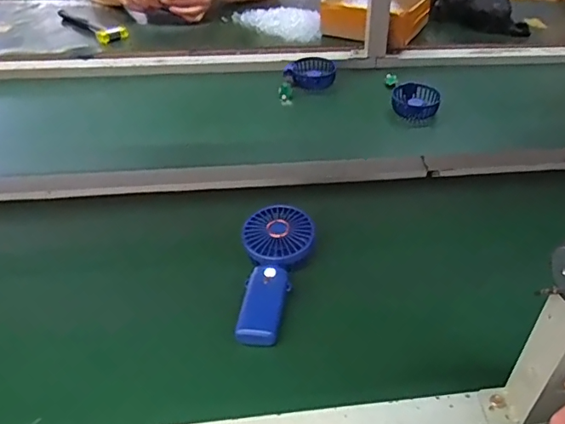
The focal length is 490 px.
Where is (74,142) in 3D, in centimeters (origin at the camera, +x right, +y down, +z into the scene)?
(-35.0, -11.8, 89.2)

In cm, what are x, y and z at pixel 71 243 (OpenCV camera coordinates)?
(-26.5, 4.0, 66.5)

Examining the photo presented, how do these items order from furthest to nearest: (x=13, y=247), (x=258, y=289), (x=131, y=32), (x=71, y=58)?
(x=131, y=32)
(x=71, y=58)
(x=13, y=247)
(x=258, y=289)

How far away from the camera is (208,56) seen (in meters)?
1.02

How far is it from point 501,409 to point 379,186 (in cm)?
35.0

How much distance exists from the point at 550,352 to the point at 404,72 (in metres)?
0.78

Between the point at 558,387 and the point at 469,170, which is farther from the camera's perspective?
the point at 469,170

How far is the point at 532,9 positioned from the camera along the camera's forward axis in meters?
1.19

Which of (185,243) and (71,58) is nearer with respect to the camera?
(185,243)

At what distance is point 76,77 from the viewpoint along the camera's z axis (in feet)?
3.31

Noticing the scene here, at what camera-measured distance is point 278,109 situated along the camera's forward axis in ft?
2.87

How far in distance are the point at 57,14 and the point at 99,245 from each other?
0.79m

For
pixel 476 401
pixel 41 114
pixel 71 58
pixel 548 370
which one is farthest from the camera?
pixel 71 58

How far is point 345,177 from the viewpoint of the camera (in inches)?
27.79

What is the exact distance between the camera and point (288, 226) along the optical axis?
60.9cm

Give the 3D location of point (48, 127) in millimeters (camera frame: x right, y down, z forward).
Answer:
(-403, -148, 917)

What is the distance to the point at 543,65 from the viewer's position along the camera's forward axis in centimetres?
103.6

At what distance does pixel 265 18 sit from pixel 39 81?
0.48 meters

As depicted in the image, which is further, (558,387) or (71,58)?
(71,58)

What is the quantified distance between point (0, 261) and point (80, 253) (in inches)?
3.43

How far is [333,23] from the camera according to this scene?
1.07 meters

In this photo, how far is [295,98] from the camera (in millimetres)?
932

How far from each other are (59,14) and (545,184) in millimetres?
1106
